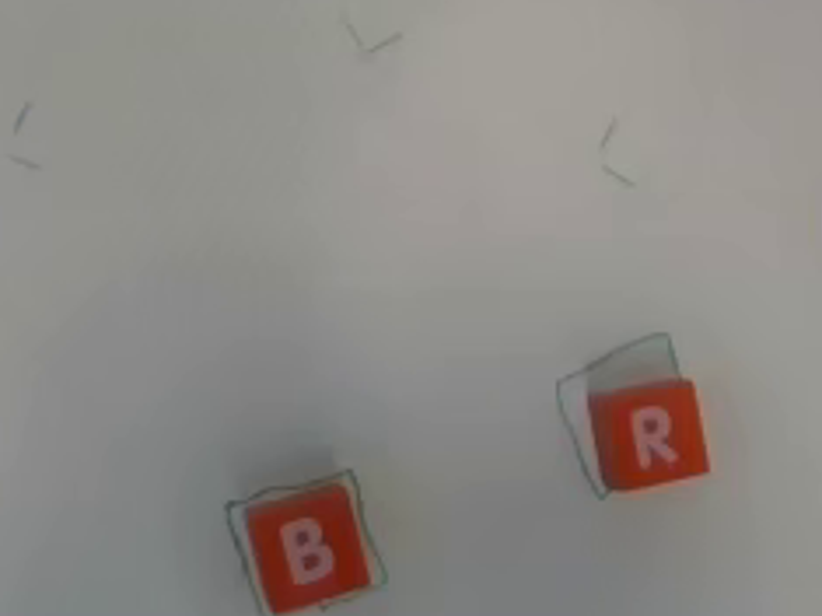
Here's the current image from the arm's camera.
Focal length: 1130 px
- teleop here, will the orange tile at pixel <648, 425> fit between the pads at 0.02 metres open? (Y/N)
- N
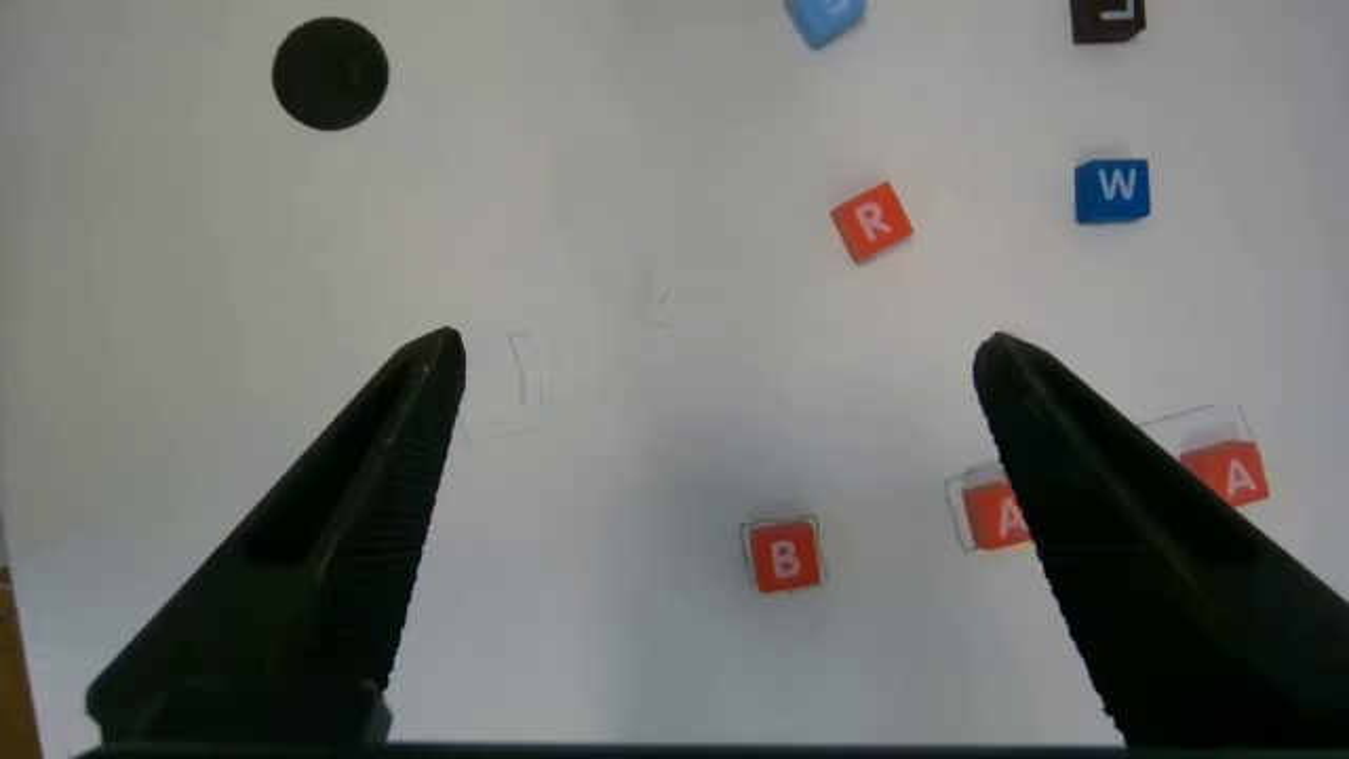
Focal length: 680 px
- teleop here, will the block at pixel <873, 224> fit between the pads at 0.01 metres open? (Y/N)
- N
